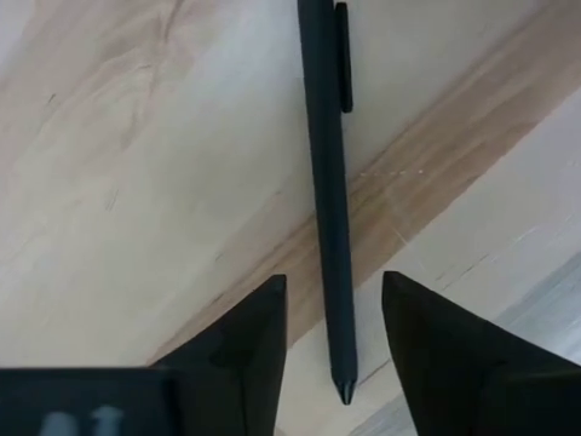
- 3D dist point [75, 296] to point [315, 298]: 8.6 cm
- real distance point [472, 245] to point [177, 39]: 11.4 cm
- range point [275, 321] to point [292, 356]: 7.0 cm
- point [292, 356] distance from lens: 14.4 cm
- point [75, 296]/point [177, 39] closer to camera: point [177, 39]
